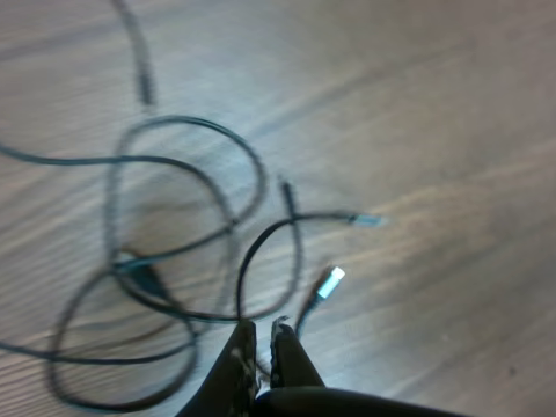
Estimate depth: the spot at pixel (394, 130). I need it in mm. ~342 mm
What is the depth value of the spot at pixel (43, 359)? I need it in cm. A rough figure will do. ~29 cm
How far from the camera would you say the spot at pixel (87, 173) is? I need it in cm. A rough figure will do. ~29 cm
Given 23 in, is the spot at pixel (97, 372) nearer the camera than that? yes
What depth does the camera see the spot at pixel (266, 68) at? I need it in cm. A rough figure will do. ~32 cm
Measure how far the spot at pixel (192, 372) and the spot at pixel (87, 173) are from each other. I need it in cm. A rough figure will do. ~18 cm
